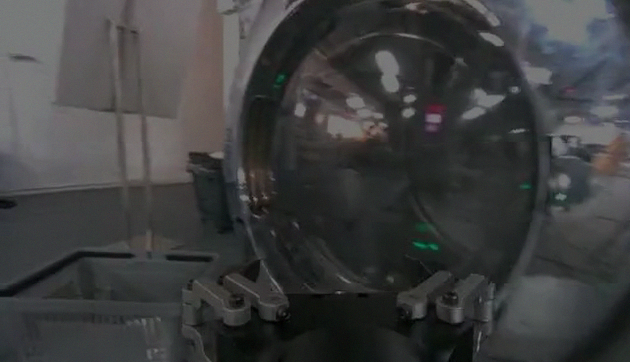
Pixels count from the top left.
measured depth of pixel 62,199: 2.88 metres
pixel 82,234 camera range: 1.91 metres
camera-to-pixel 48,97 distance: 3.00 metres
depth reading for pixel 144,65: 1.54 metres
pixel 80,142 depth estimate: 3.19 metres
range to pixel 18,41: 2.83 metres
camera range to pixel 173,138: 3.72 metres
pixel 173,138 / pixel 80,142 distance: 0.88 metres
